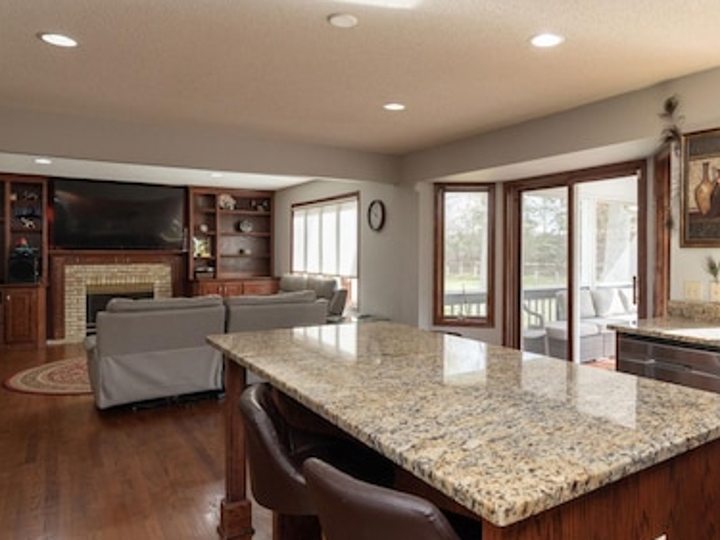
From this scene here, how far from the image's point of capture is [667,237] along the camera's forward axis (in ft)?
12.3

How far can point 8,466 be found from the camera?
380cm

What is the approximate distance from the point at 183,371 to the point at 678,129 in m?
4.16

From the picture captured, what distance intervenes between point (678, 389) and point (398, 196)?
511 cm

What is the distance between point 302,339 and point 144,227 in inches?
287

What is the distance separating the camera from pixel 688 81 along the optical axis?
313 centimetres

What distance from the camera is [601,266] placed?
16.4 feet

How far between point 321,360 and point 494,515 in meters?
1.30

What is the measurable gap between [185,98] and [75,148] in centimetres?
129

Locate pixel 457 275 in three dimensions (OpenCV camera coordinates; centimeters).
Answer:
(109, 6, 614)

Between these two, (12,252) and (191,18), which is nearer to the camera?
(191,18)

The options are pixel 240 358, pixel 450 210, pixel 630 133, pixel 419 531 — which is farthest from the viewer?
pixel 450 210

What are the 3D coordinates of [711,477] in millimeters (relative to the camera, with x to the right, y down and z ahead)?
(834, 494, 1252)

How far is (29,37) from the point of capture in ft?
10.4

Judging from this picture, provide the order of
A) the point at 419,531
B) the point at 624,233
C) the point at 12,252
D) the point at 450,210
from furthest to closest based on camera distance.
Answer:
the point at 12,252, the point at 450,210, the point at 624,233, the point at 419,531

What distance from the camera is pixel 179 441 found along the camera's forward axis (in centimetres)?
413

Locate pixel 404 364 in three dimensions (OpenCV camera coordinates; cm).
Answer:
(17, 33, 203)

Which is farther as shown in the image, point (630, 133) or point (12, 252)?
point (12, 252)

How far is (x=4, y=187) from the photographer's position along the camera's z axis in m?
8.52

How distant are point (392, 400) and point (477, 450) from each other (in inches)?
17.1

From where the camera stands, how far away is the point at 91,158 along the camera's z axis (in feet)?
16.6

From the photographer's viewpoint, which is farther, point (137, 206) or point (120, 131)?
point (137, 206)

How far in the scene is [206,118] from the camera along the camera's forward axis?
4829 mm
